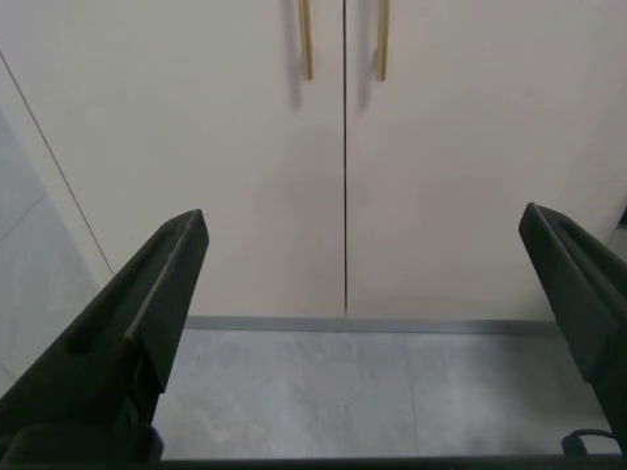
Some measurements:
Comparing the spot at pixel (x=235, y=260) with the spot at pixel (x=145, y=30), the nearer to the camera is the spot at pixel (x=145, y=30).
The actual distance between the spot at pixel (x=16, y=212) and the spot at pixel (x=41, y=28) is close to 238 millimeters.
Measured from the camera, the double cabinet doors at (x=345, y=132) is 529 millimeters away.
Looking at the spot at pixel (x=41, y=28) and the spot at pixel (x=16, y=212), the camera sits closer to the spot at pixel (x=41, y=28).
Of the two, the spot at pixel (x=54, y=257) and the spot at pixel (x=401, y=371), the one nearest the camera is the spot at pixel (x=54, y=257).
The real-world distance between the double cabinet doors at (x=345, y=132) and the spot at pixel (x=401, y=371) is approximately 484 millimeters.
